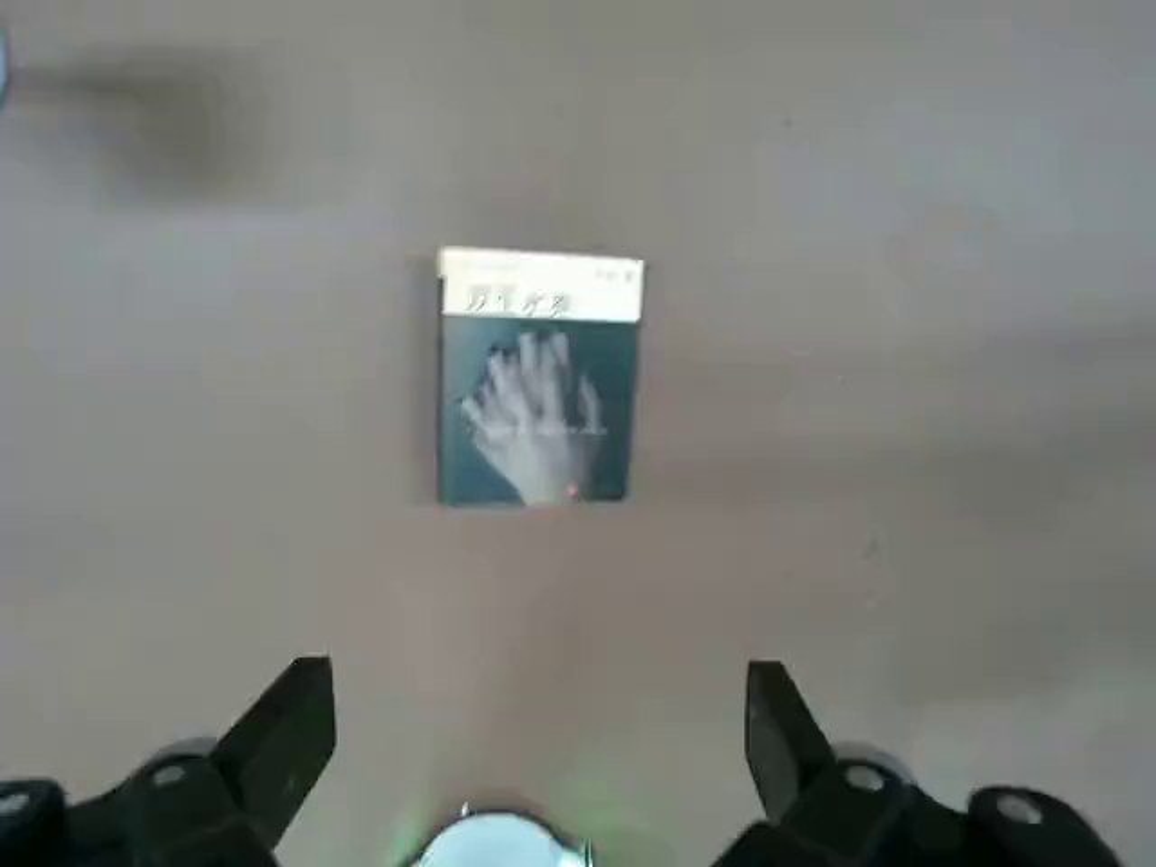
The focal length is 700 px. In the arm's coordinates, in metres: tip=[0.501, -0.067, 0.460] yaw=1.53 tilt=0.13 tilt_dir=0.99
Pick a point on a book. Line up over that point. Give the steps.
Book: at (539, 380)
Where the gripper would land: (519, 402)
Error right in the picture ≈ 0.017 m
Error up in the picture ≈ 0.019 m
Picture right, in the arm's axes = (cos(yaw), sin(yaw)) = (cos(1.53), sin(1.53)) = (0.041, 0.999)
Picture up, in the arm's axes = (-sin(yaw), cos(yaw)) = (-0.999, 0.041)
Move = error right × picture right + error up × picture up = 0.017 × (0.041, 0.999) + 0.019 × (-0.999, 0.041) = (-0.018, 0.018) m
Target = tip + move = (0.501, -0.067) + (-0.018, 0.018) = (0.483, -0.049) m
Distance to move = √((-0.018)² + 0.018²) = 0.025 m
Lined up already (within 0.02 m)? 0.025 ≥ 0.02, so no
